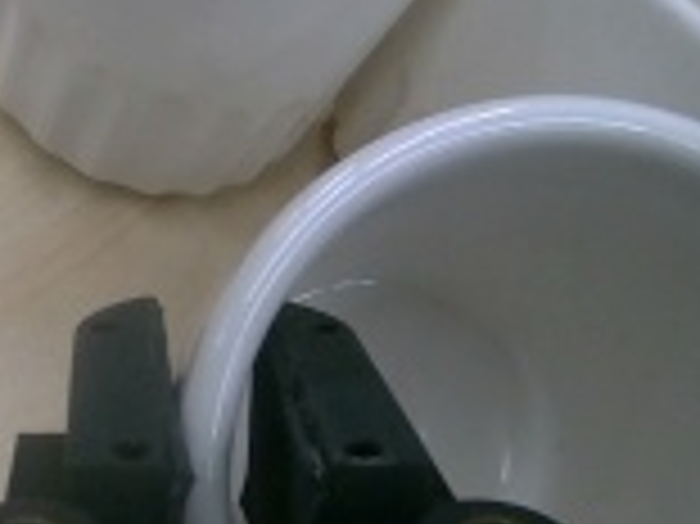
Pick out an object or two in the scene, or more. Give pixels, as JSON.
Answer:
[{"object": "white cup", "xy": [620, 408]}]

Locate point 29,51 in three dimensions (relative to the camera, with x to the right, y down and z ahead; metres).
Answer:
(-0.047, -0.031, 0.139)

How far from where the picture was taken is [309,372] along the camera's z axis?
90mm

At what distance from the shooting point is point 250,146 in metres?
0.153

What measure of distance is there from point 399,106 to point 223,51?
0.044m

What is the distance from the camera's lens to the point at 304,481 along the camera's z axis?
7.9 centimetres

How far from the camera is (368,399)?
87 millimetres

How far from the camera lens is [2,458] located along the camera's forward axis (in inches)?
5.11

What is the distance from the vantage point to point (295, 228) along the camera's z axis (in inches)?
3.72

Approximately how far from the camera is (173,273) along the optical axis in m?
0.158

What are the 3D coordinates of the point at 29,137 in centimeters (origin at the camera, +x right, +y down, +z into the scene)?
(-5.3, -2.1, 15.7)

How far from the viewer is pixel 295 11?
123 mm
